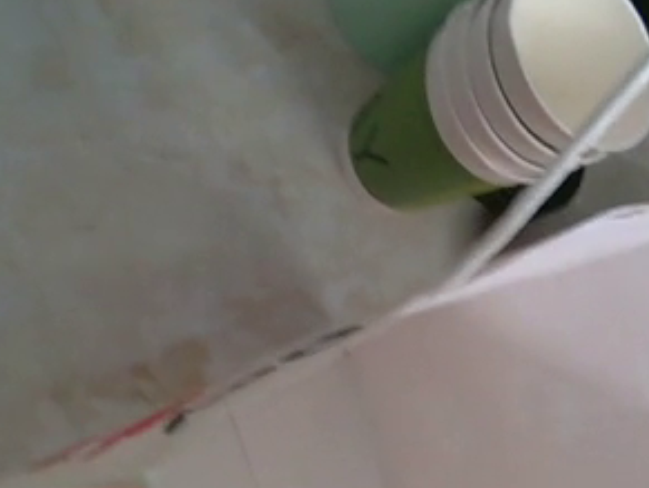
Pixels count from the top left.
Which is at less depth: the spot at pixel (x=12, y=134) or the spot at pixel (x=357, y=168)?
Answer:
spot at pixel (x=12, y=134)
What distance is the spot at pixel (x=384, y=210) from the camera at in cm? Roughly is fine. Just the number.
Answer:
49
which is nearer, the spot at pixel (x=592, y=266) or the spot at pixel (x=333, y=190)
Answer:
spot at pixel (x=592, y=266)
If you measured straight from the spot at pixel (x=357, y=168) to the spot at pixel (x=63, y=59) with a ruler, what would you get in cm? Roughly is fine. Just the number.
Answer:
16
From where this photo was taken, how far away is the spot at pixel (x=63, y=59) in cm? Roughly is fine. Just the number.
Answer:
42
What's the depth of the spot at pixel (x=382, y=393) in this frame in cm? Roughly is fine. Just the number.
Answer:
45
